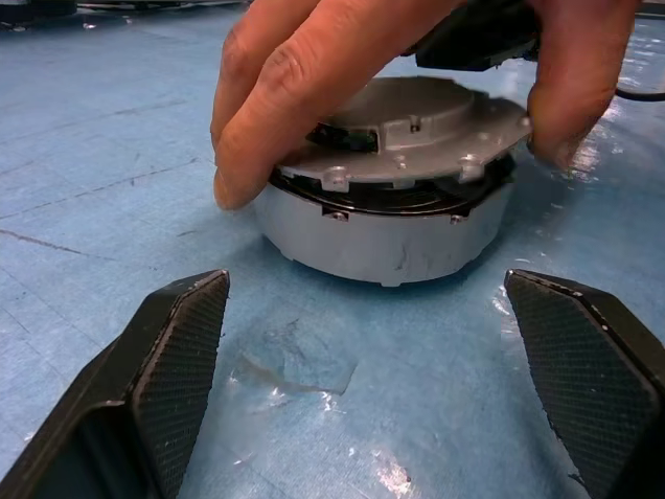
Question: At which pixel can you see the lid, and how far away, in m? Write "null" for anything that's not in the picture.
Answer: [412, 129], 0.122 m

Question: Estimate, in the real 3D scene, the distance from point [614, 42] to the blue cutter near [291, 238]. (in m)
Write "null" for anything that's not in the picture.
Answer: null

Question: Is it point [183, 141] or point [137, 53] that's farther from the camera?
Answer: I'd go with point [137, 53].

